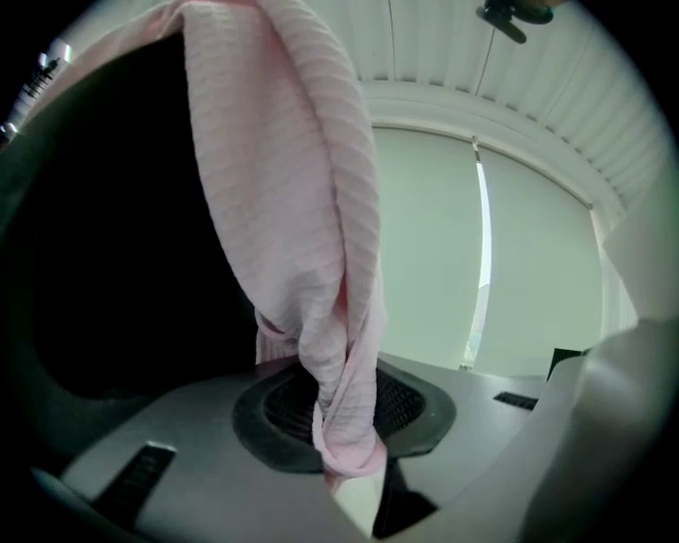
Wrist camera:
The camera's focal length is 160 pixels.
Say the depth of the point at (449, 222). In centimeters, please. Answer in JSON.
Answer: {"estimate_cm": 86.3}
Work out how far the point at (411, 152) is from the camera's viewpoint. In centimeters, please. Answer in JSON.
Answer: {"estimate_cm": 99.9}
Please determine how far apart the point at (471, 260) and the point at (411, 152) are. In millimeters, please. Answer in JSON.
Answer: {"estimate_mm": 904}
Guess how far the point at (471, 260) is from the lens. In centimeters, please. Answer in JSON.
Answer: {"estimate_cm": 79.8}
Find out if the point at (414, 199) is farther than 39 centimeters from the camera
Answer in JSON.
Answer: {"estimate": true}
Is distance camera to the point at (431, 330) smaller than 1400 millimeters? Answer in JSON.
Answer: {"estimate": true}
